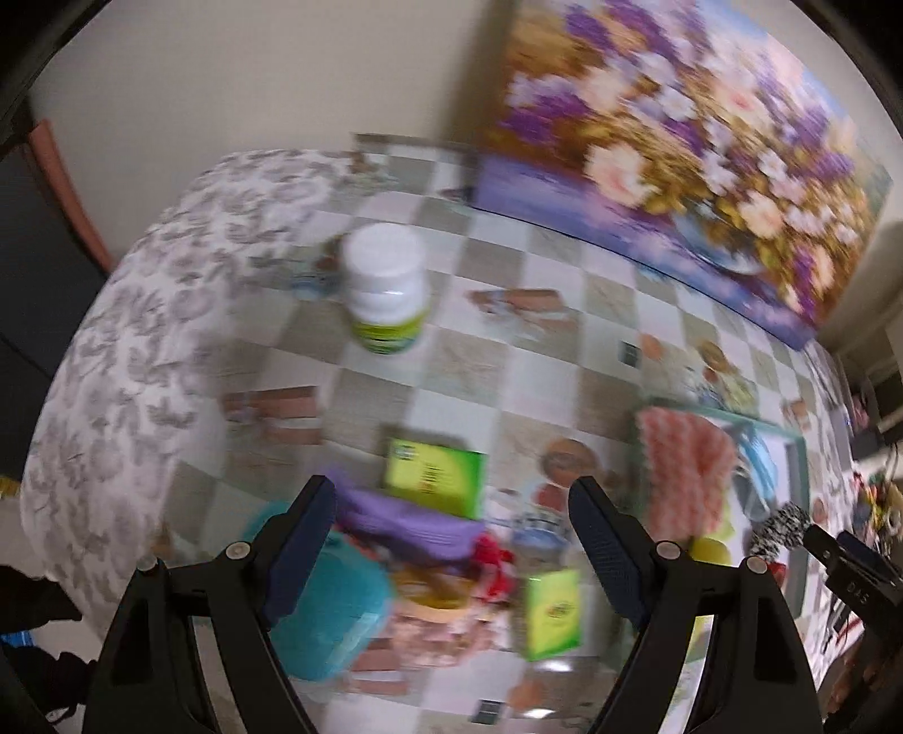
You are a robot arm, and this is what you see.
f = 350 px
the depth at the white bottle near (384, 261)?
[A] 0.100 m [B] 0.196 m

[B]

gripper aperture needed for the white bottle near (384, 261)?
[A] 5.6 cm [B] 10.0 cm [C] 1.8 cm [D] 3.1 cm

[A]

